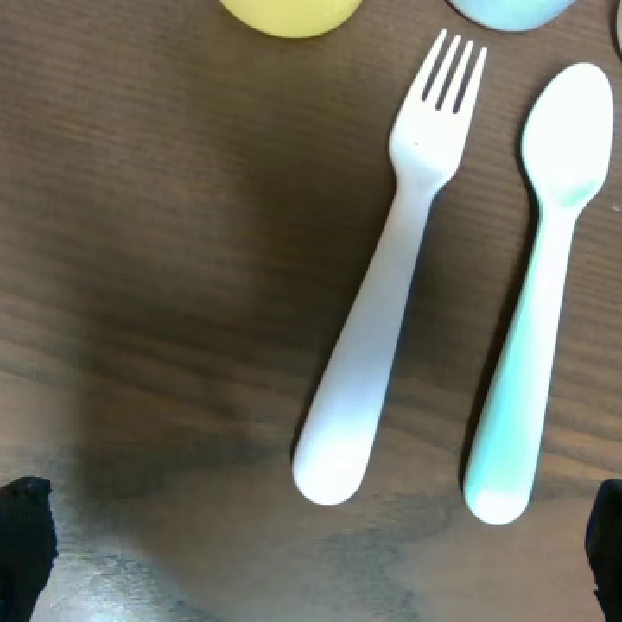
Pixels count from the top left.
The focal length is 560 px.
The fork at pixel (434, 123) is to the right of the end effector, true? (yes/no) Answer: Yes
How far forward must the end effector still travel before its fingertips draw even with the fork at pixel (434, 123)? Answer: 0.131m
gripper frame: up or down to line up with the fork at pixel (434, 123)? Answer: Up
